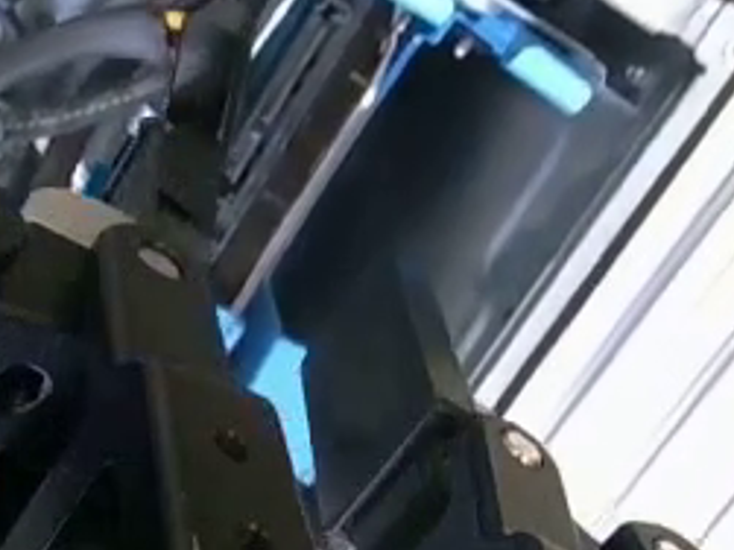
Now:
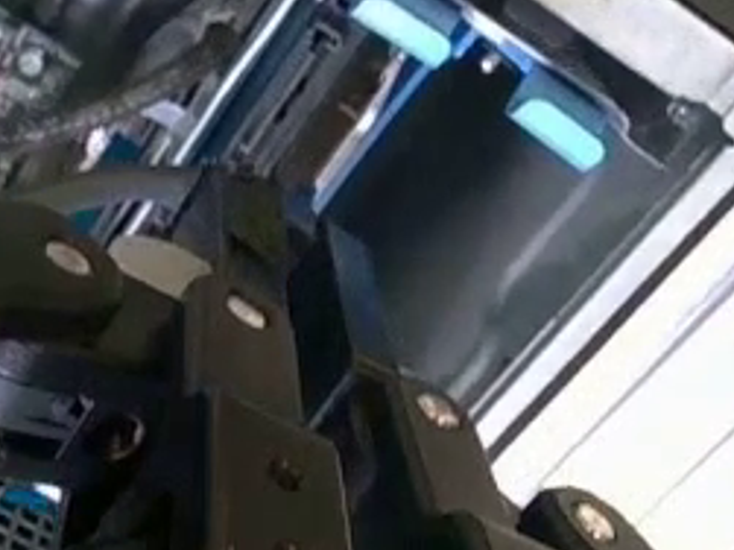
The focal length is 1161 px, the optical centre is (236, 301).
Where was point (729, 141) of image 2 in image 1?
[700, 70]
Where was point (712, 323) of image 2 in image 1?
[634, 337]
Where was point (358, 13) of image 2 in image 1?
out of view
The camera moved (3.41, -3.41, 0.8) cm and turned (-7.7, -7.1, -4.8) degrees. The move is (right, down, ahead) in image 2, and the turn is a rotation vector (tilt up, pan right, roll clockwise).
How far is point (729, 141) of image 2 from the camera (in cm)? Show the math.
In image 1: (700, 70)
Lens distortion: small
Without the rotation = (700, 70) rotated by (7.7, 7.1, 4.8) degrees = (924, -67)
Disparity in y = -67 − 141 = -208 px
Pixels from centre = -67 − 301 = -368 px
Depth = (focal length × move down − pixels from centre × move ahead) / disparity = (1161 × (-3.41) − (-368) × 0.8) / (-208) = (-3959.01 − (-294.4)) / (-208) = -3664.61 / (-208) = 17.6 cm
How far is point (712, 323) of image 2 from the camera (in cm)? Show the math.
In image 1: (634, 337)
Lens distortion: small
Without the rotation = (634, 337) rotated by (7.7, 7.1, 4.8) degrees = (806, 220)
Disparity in y = 220 − 323 = -103 px
Pixels from centre = 220 − 301 = -81 px
Depth = (focal length × move down − pixels from centre × move ahead) / disparity = (1161 × (-3.41) − (-81) × 0.8) / (-103) = (-3959.01 − (-64.8)) / (-103) = -3894.21 / (-103) = 37.8 cm
